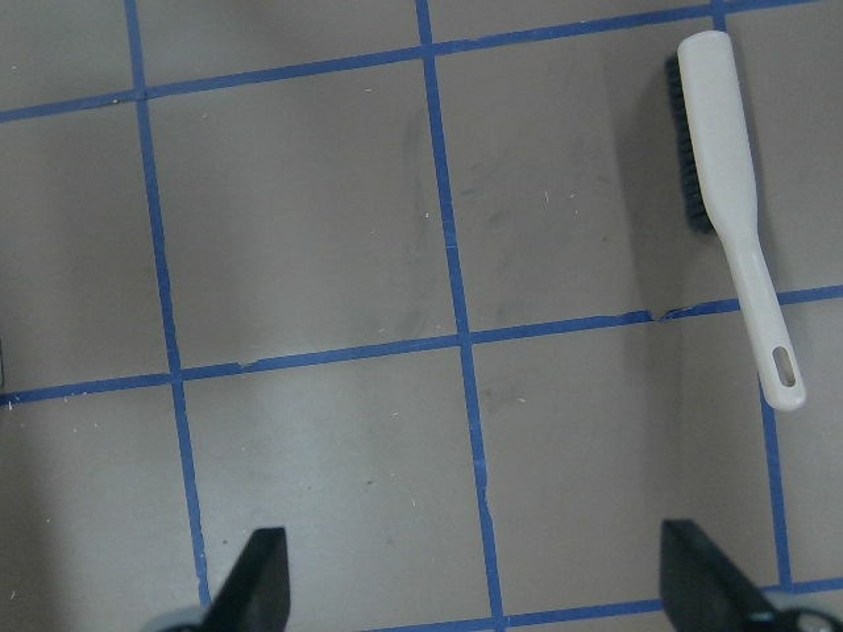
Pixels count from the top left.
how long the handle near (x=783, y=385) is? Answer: 4.8in.
